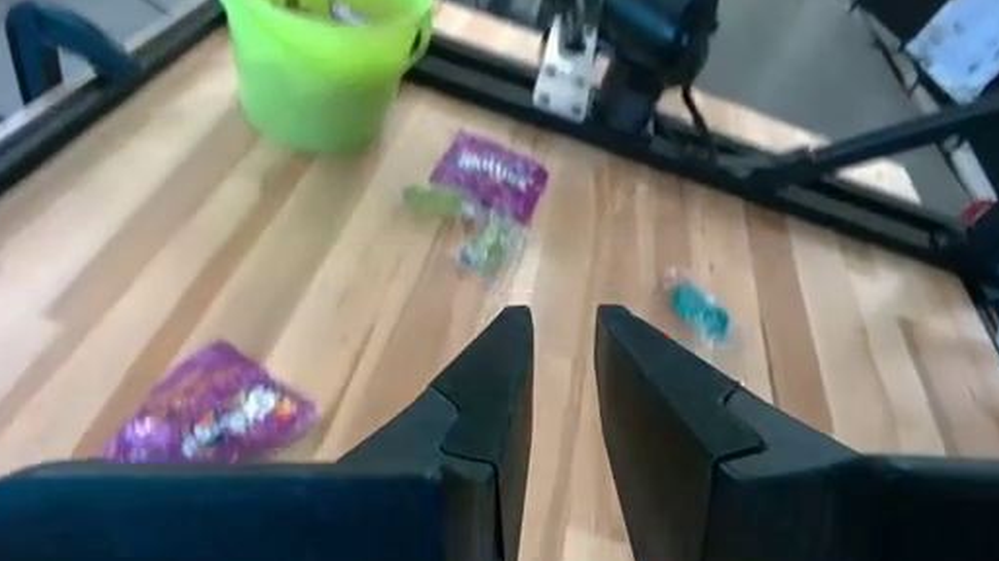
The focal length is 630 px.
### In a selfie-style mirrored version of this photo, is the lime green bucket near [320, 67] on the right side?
yes

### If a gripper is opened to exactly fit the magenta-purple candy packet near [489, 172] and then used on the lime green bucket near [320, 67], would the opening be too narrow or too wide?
too narrow

